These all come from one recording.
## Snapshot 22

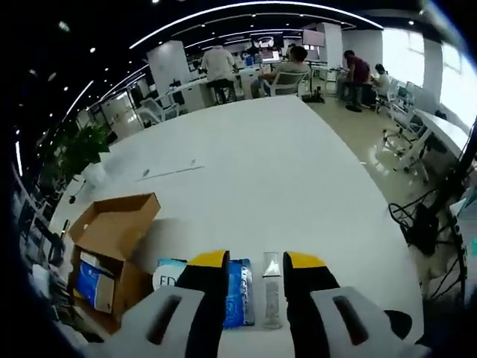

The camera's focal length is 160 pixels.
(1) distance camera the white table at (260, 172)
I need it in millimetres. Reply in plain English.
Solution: Its depth is about 395 millimeters.
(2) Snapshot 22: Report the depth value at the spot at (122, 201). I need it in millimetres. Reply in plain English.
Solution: Maybe 296 millimeters.
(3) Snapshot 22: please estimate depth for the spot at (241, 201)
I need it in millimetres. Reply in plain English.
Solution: Roughly 342 millimeters from the viewpoint.
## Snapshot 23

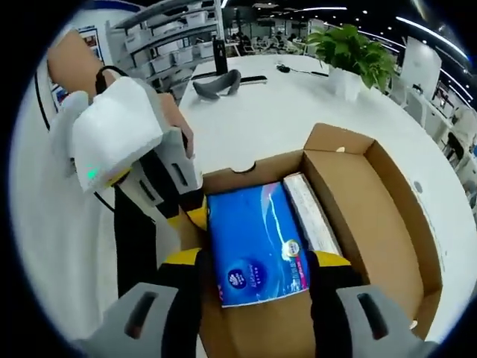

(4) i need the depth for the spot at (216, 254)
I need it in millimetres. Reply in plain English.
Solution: That's 151 millimeters.
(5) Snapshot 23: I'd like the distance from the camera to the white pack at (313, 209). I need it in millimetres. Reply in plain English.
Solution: Approximately 162 millimeters.
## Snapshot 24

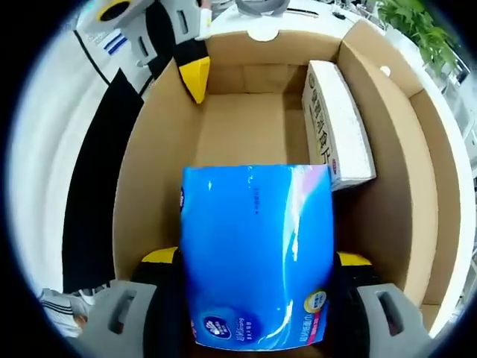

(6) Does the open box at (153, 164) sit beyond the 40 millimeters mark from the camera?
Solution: yep
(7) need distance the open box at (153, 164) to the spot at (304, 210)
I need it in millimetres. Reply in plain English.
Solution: It's about 103 millimeters.
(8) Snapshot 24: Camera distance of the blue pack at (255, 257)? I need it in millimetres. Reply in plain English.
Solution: Close to 79 millimeters.
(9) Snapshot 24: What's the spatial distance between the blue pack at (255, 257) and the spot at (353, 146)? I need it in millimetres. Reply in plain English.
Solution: Roughly 88 millimeters in a straight line.
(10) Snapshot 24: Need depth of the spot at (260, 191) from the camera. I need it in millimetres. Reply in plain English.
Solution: It's about 88 millimeters away.
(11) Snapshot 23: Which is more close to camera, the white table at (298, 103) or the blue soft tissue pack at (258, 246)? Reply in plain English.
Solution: The blue soft tissue pack.
